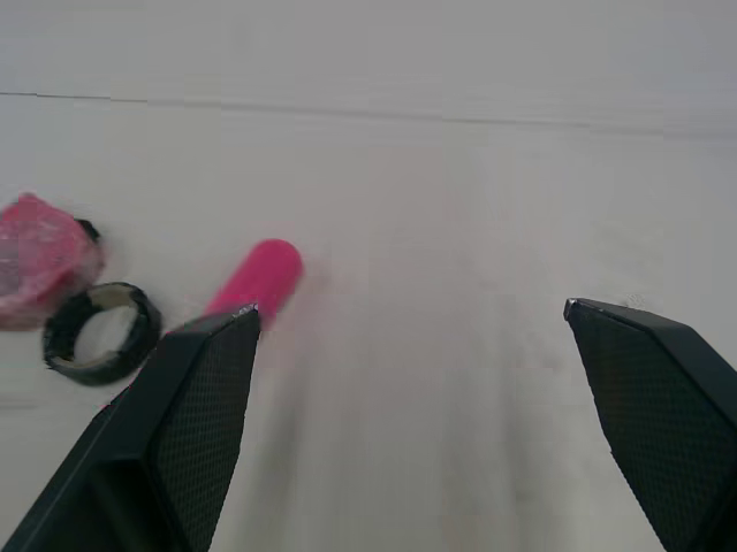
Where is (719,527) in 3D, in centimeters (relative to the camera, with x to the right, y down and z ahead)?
(4.6, 3.3, 5.9)

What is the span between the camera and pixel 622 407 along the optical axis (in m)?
0.079

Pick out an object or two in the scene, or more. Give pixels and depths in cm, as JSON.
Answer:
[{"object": "pink screwdriver", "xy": [259, 281], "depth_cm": 18.3}]

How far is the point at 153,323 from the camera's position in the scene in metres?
0.192

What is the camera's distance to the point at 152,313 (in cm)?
19.5

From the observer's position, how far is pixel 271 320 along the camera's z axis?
0.187 meters

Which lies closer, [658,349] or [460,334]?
[658,349]

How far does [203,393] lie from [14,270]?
0.186 metres

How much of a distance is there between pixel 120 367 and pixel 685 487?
0.620ft

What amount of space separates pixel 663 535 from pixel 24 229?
25.7cm

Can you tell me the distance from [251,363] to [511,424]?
112 millimetres

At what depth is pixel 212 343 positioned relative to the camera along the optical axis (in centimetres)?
7.3

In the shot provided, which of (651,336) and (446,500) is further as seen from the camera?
(446,500)

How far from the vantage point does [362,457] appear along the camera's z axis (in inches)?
6.39

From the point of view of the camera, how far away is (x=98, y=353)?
0.193m

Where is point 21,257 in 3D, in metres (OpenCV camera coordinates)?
(-0.158, -0.009, 0.201)

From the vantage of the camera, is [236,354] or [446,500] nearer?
[236,354]

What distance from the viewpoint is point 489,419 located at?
0.169 metres
